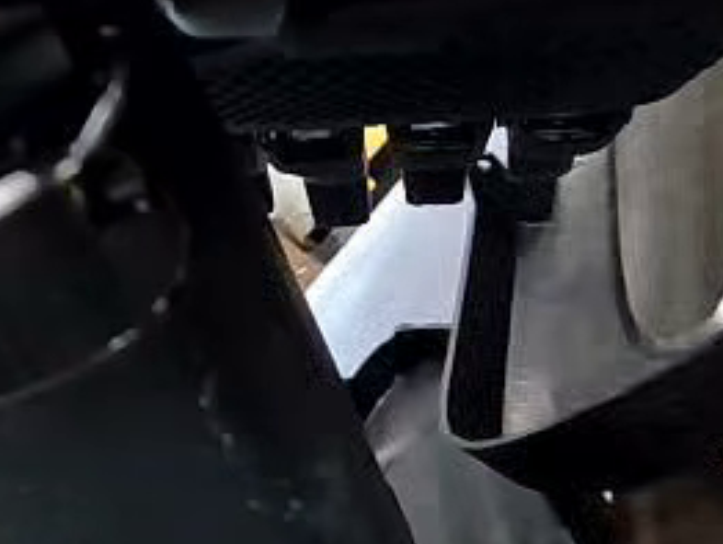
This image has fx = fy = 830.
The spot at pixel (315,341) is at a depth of 75 mm.
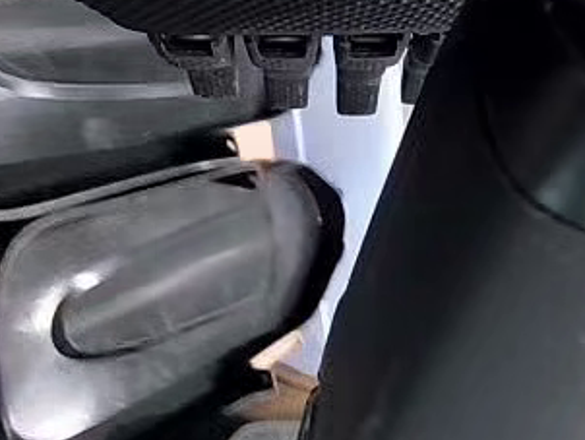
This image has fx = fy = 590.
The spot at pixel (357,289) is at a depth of 86 mm.
